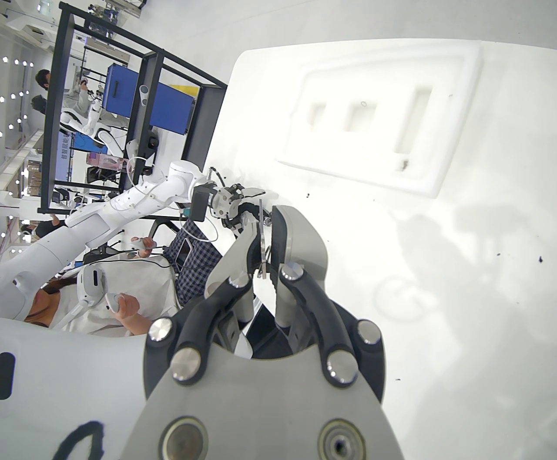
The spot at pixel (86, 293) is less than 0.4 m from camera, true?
No.

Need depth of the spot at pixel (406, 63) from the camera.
0.30 m.

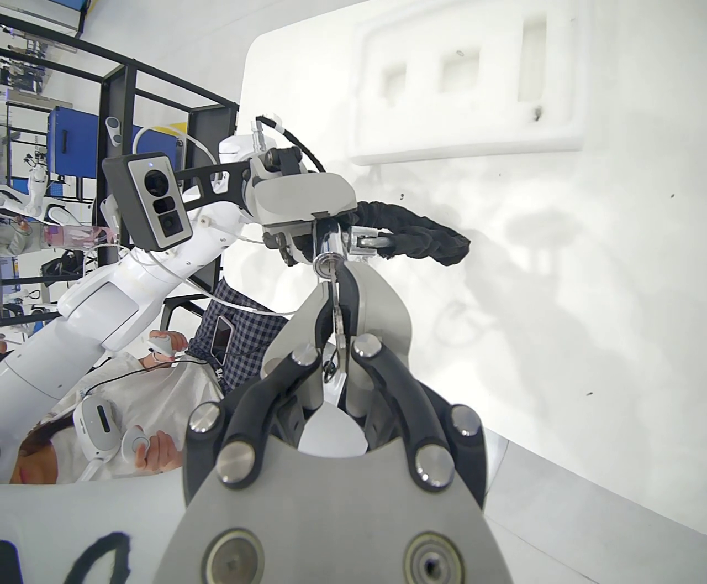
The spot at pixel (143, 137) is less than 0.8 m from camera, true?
No.

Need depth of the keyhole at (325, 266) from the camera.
0.15 m.

